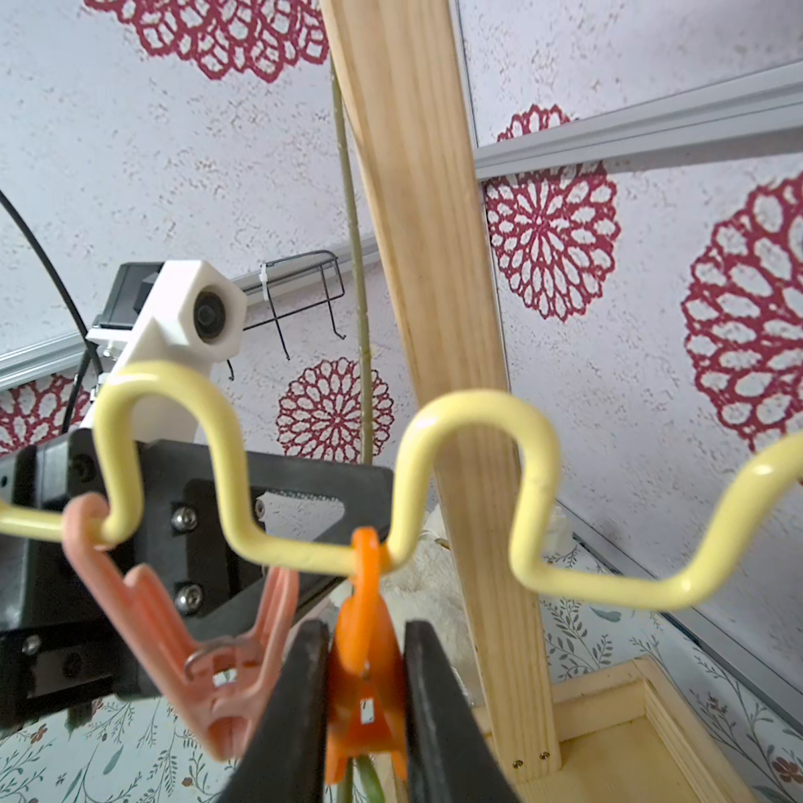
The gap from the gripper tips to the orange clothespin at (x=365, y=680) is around 0.5 in.
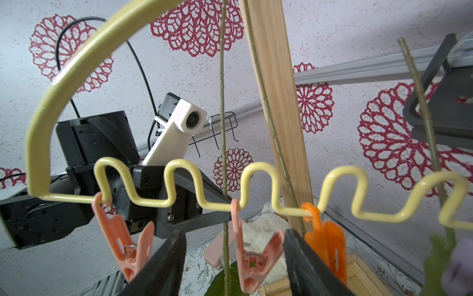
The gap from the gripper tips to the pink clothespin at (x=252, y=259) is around 1.4 in.
